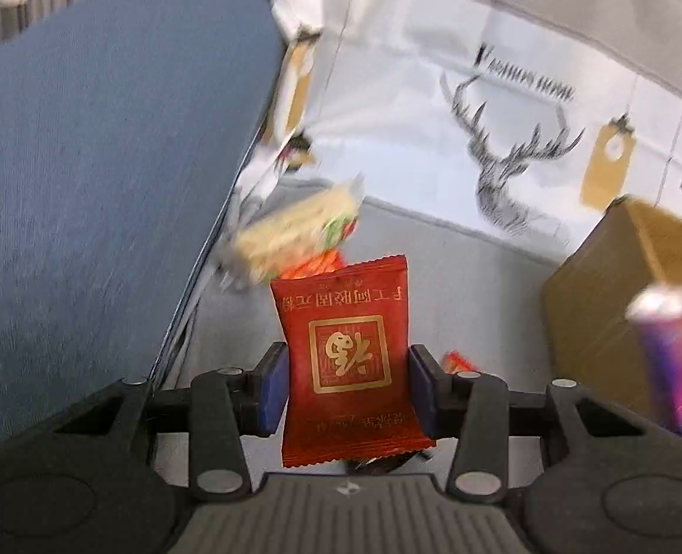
[INFO] the white cloth at (423, 119) compared to pixel (421, 229), nearer: pixel (421, 229)
[INFO] true distance pixel (421, 229) to the red packet at (346, 356): 0.280 metres
[INFO] range to pixel (450, 205): 0.445 metres
[INFO] sensor-to-stag at (512, 167) distance: 0.504 metres
[INFO] the blue cushion at (67, 160) distance to camera: 0.147 metres
[INFO] the red packet at (346, 356) distance from lens: 0.150 metres
